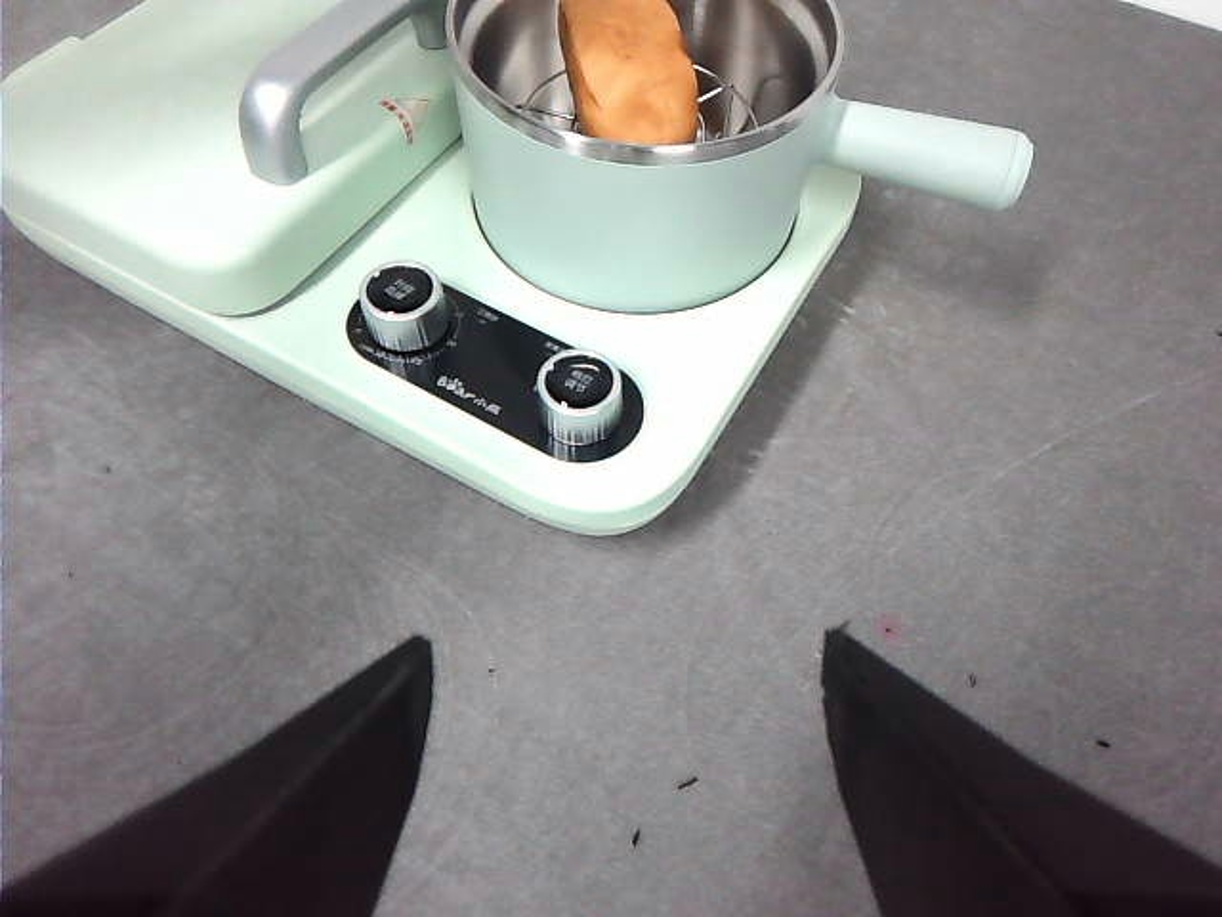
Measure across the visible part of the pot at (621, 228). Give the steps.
Real span ~ 22.4 cm
Edges: (468, 156), (1032, 156)
Span in pixels = 1032 - 468 = 564 px
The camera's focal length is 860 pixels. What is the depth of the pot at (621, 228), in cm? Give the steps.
Depth = focal length * real span / span in pixels = 860 * 22.4 / 564 = 34.2 cm
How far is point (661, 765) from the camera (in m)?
0.328
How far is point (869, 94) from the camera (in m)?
0.546
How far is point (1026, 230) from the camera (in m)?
0.487
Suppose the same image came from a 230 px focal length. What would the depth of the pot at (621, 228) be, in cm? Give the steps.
Depth = focal length * real span / span in pixels = 230 * 22.4 / 564 = 9.1 cm
